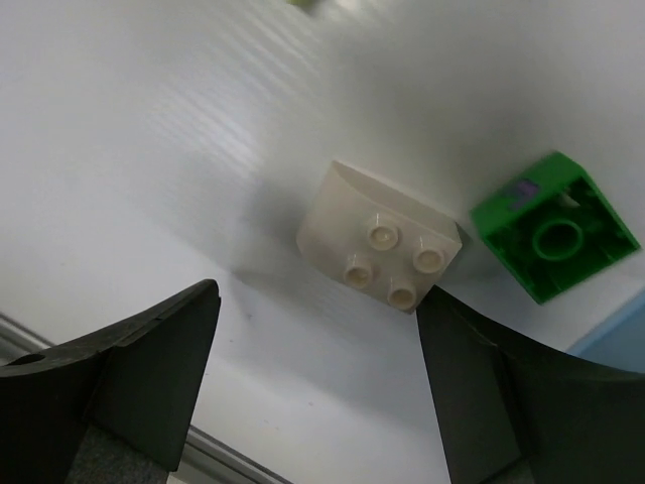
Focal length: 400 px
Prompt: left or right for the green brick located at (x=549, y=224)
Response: Right.

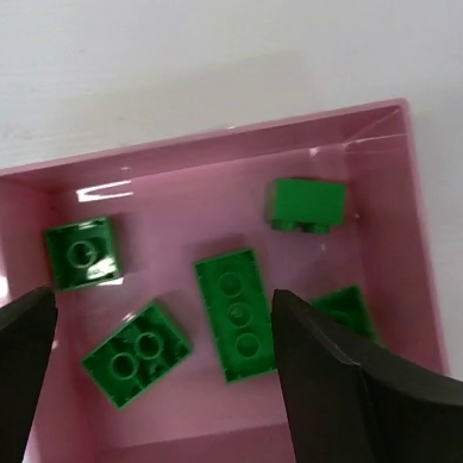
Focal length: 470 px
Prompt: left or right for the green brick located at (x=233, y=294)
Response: Right.

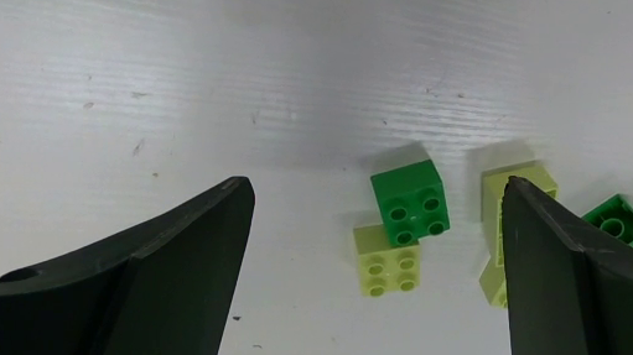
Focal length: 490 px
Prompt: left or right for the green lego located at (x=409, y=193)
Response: Right.

